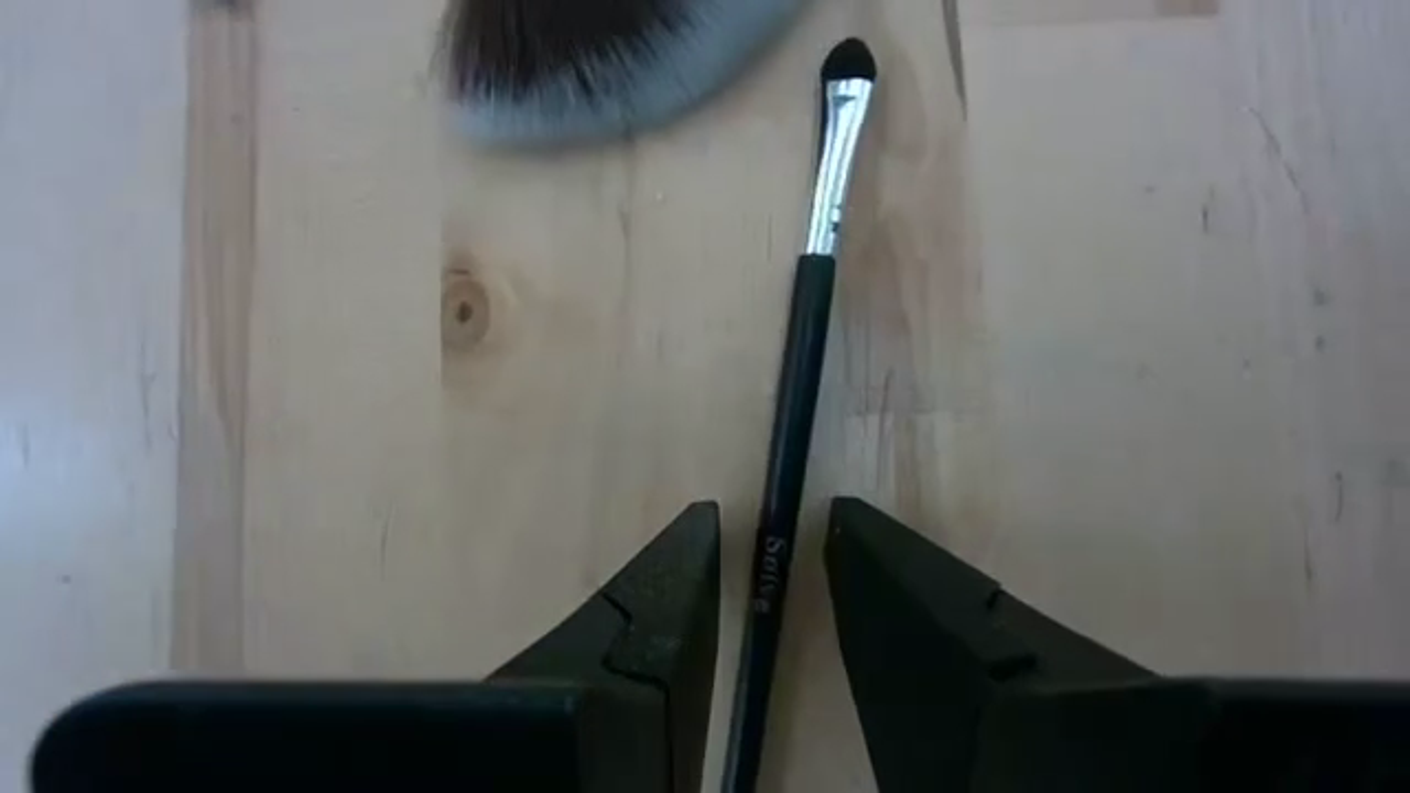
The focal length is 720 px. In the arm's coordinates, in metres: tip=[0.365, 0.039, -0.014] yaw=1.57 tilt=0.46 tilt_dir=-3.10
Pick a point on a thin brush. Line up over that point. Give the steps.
Thin brush: at (794, 355)
Going straight down, the gripper lands at: (777, 528)
Error right in the picture ≈ 0.003 m
Error up in the picture ≈ 0.026 m
Picture right, in the arm's axes = (cos(yaw), sin(yaw)) = (cos(1.57), sin(1.57)) = (0.001, 1.000)
Picture up, in the arm's axes = (-sin(yaw), cos(yaw)) = (-1.000, 0.001)
Move = error right * picture right + error up * picture up = 0.003 * (0.001, 1.000) + 0.026 * (-1.000, 0.001) = (-0.026, 0.003) m
New position = tip + move = (0.365, 0.039) + (-0.026, 0.003) = (0.339, 0.042) m
Length of the move = sqrt((-0.026)^2 + 0.003^2) = 0.026 m
Lined up to begin with (within 0.02 m)? 0.026 >= 0.02, so no
